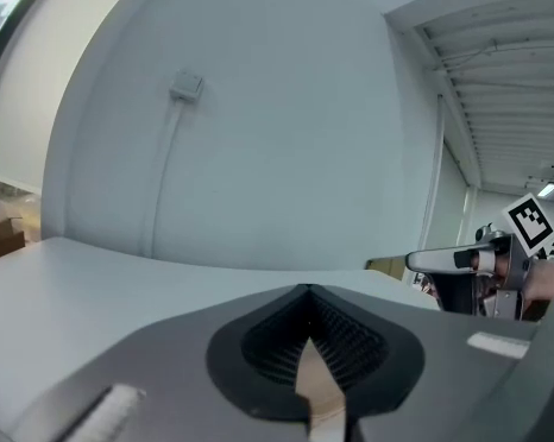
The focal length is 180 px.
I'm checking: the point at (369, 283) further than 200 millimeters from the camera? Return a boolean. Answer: True
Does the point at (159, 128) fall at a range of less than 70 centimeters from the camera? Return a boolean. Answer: True
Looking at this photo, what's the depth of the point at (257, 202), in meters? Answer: Approximately 0.630 meters.
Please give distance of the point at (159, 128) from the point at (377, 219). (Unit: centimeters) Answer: They're about 110.0 centimeters apart.
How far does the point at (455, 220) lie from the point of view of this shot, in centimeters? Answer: It's roughly 265.6 centimeters from the lens.
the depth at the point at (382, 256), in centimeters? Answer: About 107.2 centimeters from the camera.
